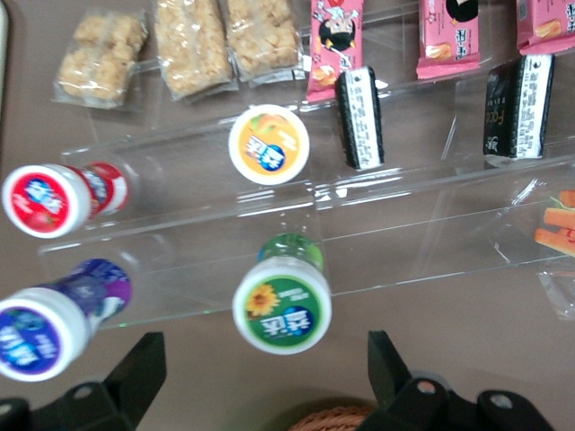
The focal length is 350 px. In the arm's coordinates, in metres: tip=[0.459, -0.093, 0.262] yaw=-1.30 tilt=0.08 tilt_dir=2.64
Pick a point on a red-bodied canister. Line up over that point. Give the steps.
Red-bodied canister: pixel (54, 198)
Going straight down, the gripper lands at: (278, 298)
Offset right in the picture ≈ -0.168 m
Offset up in the picture ≈ 0.051 m
Picture right, in the arm's axes = (cos(yaw), sin(yaw)) = (cos(-1.30), sin(-1.30)) = (0.267, -0.964)
Picture up, in the arm's axes = (-sin(yaw), cos(yaw)) = (0.964, 0.267)
Move = offset right × picture right + offset up × picture up = -0.168 × (0.267, -0.964) + 0.051 × (0.964, 0.267) = (0.004, 0.176) m
New position = tip + move = (0.459, -0.093) + (0.004, 0.176) = (0.463, 0.083) m
Distance to move = √(0.004² + 0.176²) = 0.176 m
Lined up already (within 0.02 m)? 0.176 ≥ 0.02, so no
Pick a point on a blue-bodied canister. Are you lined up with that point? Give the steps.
Blue-bodied canister: pixel (40, 328)
Going straight down, the gripper lands at: (278, 298)
Offset right in the picture ≈ -0.140 m
Offset up in the picture ≈ -0.017 m
Picture right, in the arm's axes = (cos(yaw), sin(yaw)) = (cos(-1.30), sin(-1.30)) = (0.267, -0.964)
Picture up, in the arm's axes = (-sin(yaw), cos(yaw)) = (0.964, 0.267)
Move = offset right × picture right + offset up × picture up = -0.140 × (0.267, -0.964) + (-0.017) × (0.964, 0.267) = (-0.054, 0.130) m
New position = tip + move = (0.459, -0.093) + (-0.054, 0.130) = (0.405, 0.037) m
Distance to move = √((-0.054)² + 0.130²) = 0.141 m
Lined up (within 0.02 m)? 0.141 ≥ 0.02, so no
